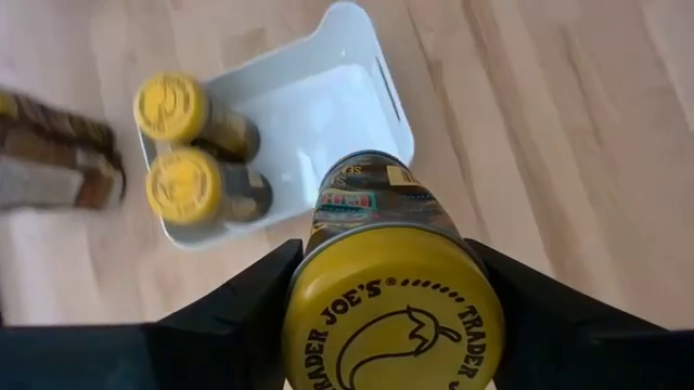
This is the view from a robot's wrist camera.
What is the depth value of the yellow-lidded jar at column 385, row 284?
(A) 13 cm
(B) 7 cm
B

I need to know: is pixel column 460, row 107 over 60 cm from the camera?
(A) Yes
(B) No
B

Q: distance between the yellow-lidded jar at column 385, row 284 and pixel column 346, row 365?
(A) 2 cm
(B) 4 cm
A

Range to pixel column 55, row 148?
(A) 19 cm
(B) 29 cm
B

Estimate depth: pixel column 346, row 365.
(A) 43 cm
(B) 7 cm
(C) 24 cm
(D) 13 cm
B

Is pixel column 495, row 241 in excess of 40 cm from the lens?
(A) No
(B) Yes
A

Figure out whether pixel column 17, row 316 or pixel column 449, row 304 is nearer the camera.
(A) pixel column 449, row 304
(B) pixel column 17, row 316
A

